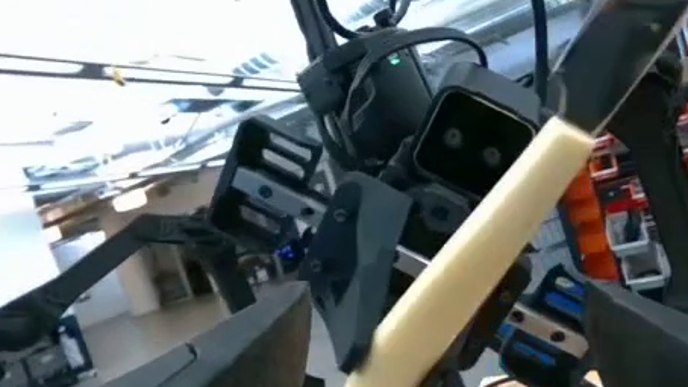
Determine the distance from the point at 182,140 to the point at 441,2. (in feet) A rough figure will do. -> 10 ft
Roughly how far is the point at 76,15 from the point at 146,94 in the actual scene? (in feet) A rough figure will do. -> 4 ft
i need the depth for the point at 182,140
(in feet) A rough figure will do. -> 18 ft
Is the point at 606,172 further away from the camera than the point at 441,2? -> no
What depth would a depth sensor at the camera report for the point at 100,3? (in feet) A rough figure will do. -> 12 ft
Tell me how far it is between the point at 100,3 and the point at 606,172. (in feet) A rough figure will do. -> 12 ft
